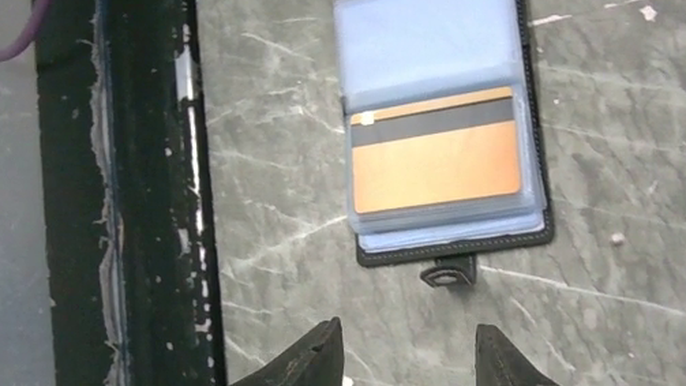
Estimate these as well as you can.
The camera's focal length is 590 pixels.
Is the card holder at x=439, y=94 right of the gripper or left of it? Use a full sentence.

Relative to my fingers, the card holder at x=439, y=94 is on my right.

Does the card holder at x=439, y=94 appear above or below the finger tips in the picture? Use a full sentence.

The card holder at x=439, y=94 appears above the finger tips in the picture.

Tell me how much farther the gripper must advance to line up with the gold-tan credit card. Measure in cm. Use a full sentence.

Depth-wise, along the approach, the gold-tan credit card lies in front of the fingers by 15.4 centimetres.

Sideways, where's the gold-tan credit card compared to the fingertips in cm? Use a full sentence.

To line the gripper up with the gold-tan credit card, it needs to move 0.9 centimetres to the right.

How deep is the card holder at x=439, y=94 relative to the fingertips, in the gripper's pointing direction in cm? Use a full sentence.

The forward offset of the card holder at x=439, y=94 from the gripper's fingertips along the tool axis is 17.7 centimetres.

